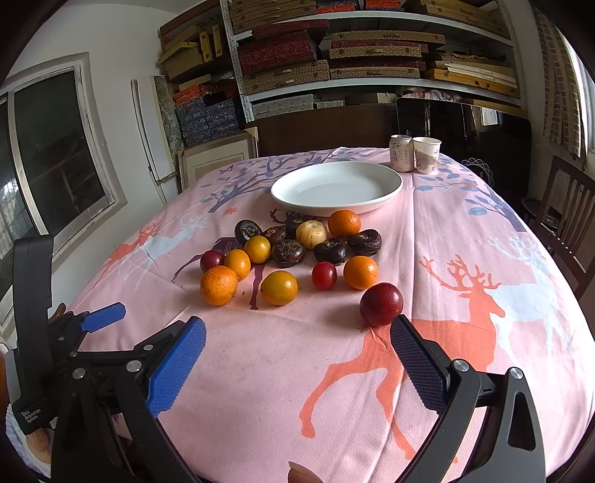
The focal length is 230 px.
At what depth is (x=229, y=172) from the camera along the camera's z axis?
2.473 ft

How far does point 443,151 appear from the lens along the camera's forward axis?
1022 millimetres

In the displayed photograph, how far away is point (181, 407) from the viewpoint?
0.483ft

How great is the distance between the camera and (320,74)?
102.0cm

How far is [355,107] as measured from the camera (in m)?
1.100

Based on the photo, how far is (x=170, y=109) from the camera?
1.300m

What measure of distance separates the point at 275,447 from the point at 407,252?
261 mm

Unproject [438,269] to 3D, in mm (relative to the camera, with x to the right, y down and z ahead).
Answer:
(167, 19, 237)

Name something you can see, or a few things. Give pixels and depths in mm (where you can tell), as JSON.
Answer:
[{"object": "oval white plate", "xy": [336, 189], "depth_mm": 458}, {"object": "dark wooden chair", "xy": [569, 219]}, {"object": "paper cup", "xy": [426, 155], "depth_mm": 445}]

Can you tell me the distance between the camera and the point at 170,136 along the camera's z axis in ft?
4.522

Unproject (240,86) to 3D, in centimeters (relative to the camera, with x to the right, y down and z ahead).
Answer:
(-37.0, -106.2, 113.7)

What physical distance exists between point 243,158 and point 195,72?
34.43 inches

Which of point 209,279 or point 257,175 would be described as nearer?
point 209,279

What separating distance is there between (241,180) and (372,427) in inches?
26.30

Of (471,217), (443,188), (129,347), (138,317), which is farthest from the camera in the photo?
(443,188)

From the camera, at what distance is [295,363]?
0.180 metres

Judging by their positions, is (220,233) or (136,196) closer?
(220,233)

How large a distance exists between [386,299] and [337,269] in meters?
0.097
